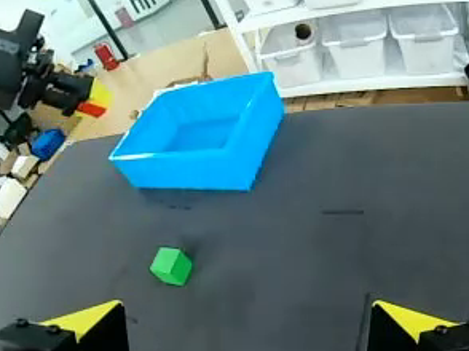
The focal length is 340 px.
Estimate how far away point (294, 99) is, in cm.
175.5
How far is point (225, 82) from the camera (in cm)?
49.3
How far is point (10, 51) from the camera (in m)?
0.251
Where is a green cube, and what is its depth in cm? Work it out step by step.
Pixel: (171, 268)
Edge pixels: (154, 256), (190, 277)
Span in pixels = √((190 - 154)² + (277 - 256)²) = 42 px
Actual span ≈ 4.6 cm
Depth = focal length · actual span / span in pixels = 340 · 4.6 / 42 = 37.2 cm
